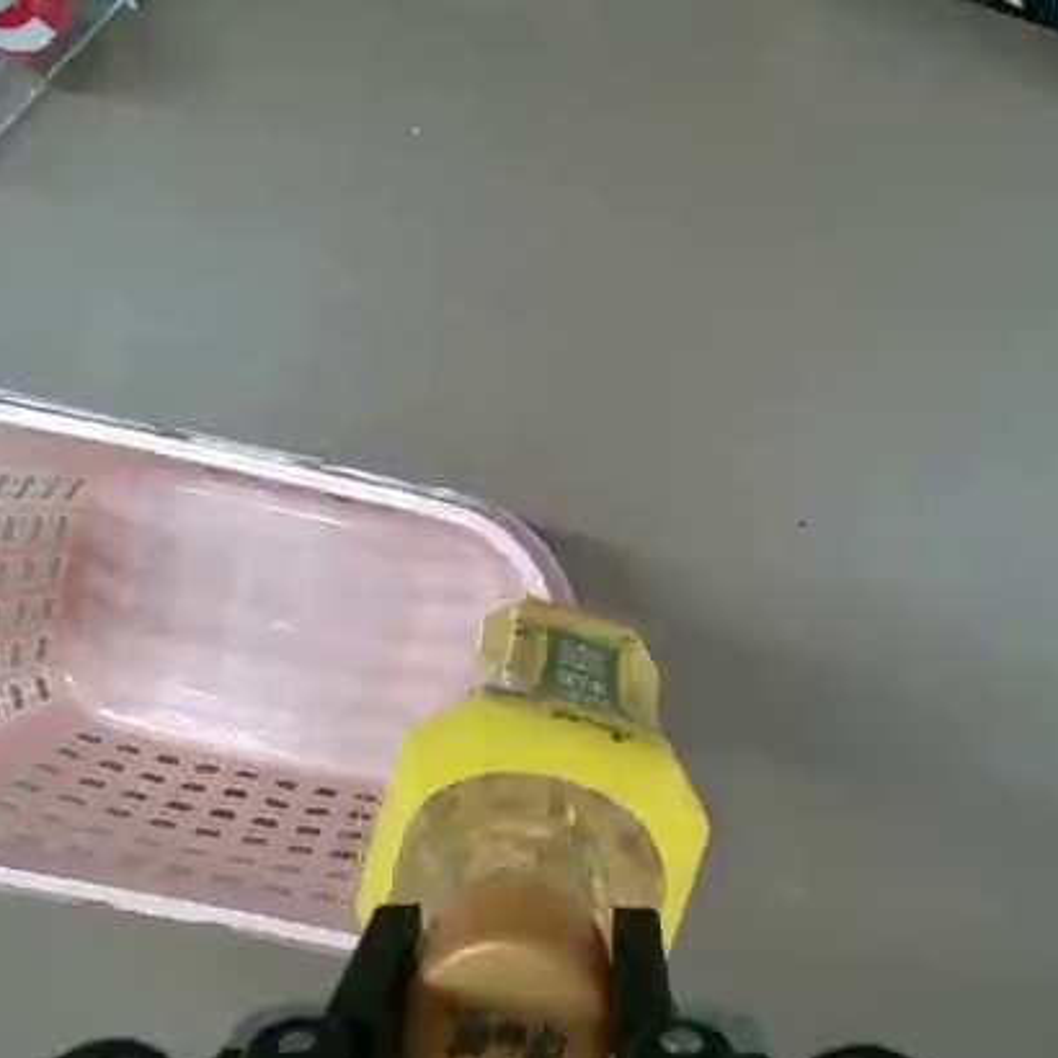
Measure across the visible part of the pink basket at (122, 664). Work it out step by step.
Actual size ≈ 19.7 cm
Opposite edges: (117, 906), (218, 442)
Apparent size = √((218 - 117)² + (906 - 442)²) = 475 px
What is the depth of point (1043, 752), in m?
0.613
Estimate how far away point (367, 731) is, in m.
0.575
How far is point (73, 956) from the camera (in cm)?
59.0
